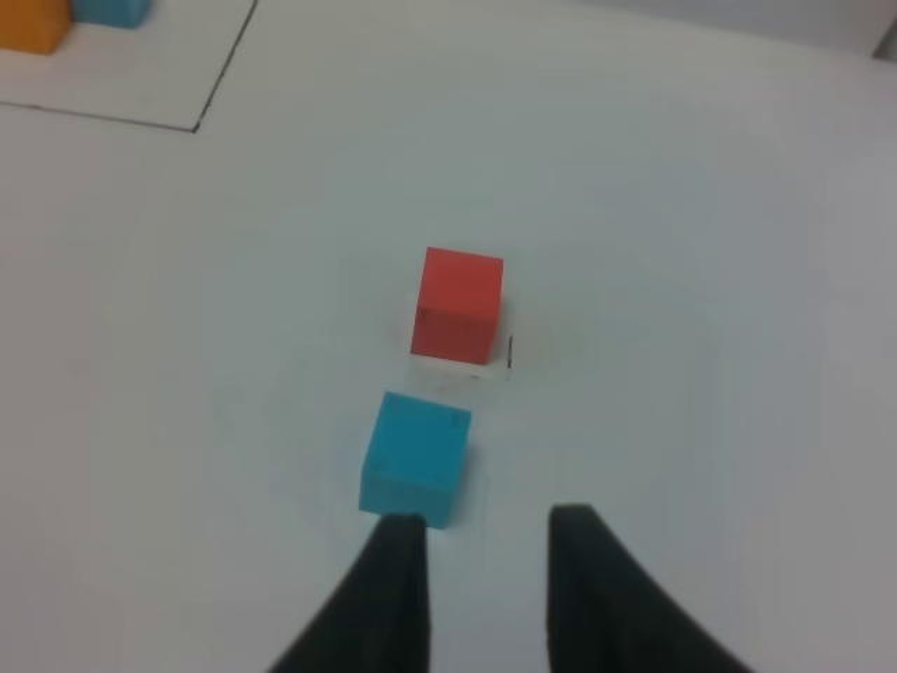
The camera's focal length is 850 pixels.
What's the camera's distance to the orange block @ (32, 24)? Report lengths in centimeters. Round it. 52 cm
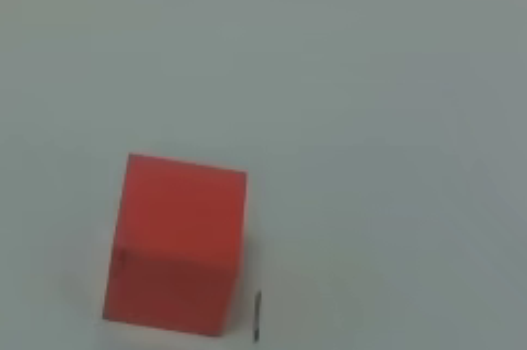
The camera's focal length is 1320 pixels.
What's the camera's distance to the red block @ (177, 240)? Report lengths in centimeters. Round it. 41 cm
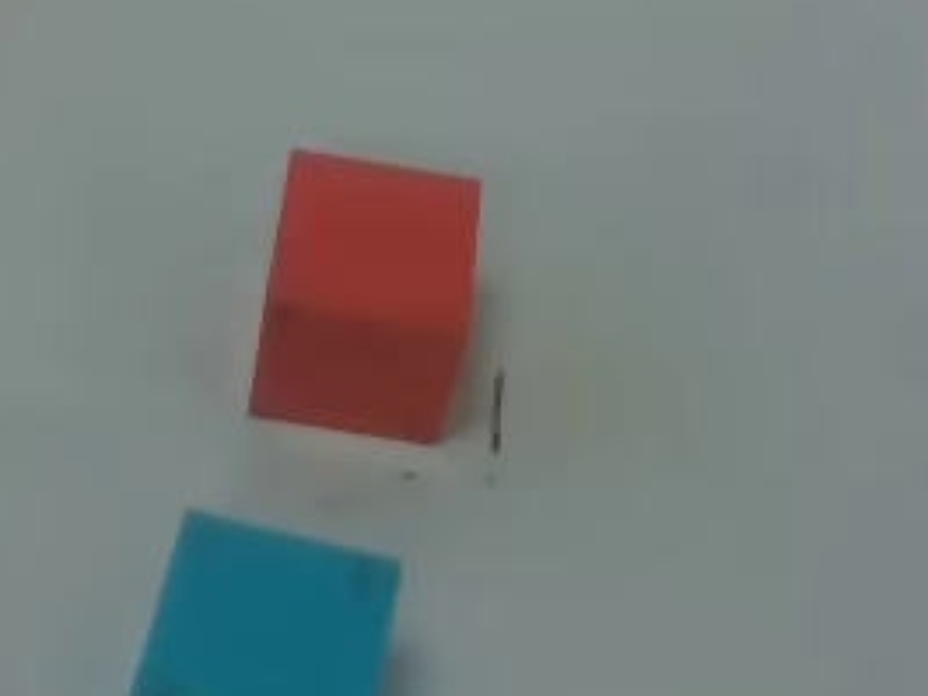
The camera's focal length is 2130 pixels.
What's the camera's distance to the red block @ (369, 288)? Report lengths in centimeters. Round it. 41 cm
